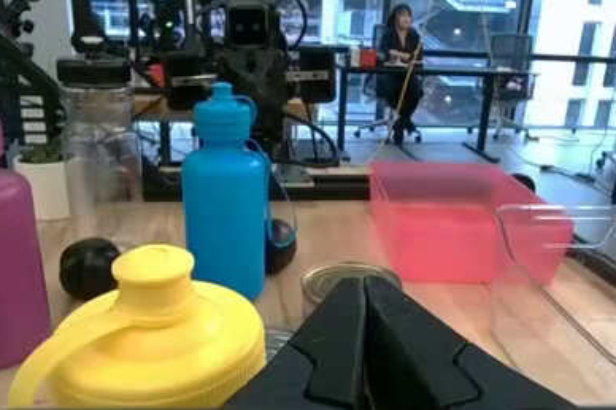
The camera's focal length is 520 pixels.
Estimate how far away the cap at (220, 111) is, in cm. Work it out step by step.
Real size ≈ 4.9 cm
Edge pixels: (194, 111), (254, 111)
Apparent size = 254 - 194 = 60 px
Distance = focal length * real size / apparent size = 520 * 4.9 / 60 = 42.5 cm
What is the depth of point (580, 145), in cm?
473.6
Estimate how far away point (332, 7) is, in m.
4.43
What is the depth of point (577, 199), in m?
3.62
